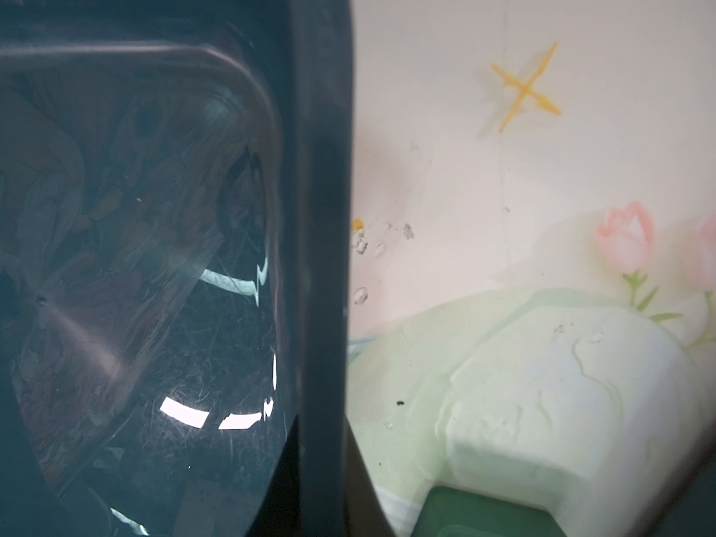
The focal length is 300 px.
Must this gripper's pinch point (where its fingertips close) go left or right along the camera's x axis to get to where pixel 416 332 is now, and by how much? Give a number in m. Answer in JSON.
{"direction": "right", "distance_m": 0.036}

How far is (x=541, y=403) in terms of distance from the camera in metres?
0.152

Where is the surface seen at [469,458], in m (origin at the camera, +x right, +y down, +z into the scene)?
(0.053, 0.086, 0.157)

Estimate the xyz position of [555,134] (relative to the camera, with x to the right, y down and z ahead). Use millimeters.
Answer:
(73, -47, 122)

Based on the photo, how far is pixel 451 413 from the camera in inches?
5.88

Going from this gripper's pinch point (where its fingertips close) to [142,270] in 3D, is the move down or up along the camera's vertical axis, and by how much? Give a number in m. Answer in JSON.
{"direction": "up", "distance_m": 0.047}

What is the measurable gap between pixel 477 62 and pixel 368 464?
170 millimetres

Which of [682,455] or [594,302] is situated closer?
[594,302]

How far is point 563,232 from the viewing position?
0.132 m

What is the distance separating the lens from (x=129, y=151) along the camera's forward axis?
0.320 feet

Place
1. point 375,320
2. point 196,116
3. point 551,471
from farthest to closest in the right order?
point 551,471, point 375,320, point 196,116

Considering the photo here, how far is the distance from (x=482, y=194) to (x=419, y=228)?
2.7 cm

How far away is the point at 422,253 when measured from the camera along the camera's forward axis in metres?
0.128

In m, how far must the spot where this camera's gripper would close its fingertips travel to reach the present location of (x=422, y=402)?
0.066

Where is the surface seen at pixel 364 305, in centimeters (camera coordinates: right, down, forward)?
(0.2, 1.5, 13.2)

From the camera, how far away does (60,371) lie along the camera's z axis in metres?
0.121

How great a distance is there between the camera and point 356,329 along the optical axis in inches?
5.30

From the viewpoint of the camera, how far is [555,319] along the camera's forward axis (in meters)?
0.141

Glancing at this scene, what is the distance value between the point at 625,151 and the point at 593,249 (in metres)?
0.035

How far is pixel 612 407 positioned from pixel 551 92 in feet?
0.440

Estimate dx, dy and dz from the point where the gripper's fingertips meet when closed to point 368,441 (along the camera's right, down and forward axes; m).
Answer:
(0.015, 0.031, 0.054)

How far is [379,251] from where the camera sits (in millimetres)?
126

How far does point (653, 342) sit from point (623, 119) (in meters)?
0.090

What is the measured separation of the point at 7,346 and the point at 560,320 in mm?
240

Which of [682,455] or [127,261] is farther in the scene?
[682,455]

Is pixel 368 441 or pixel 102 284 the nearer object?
pixel 102 284

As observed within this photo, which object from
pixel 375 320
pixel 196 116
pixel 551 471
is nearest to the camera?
pixel 196 116
